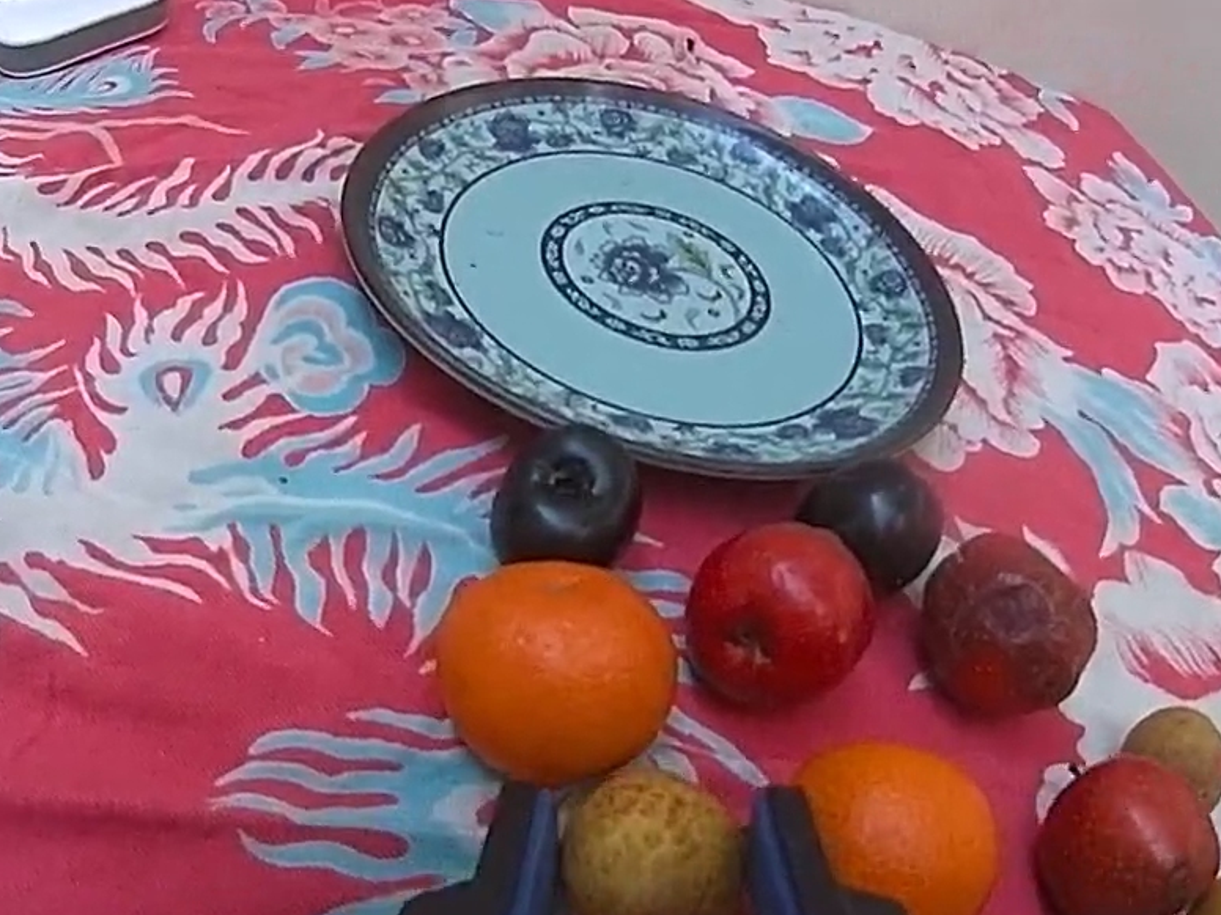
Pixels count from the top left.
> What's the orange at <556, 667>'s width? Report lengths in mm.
33
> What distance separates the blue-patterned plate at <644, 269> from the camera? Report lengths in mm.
222
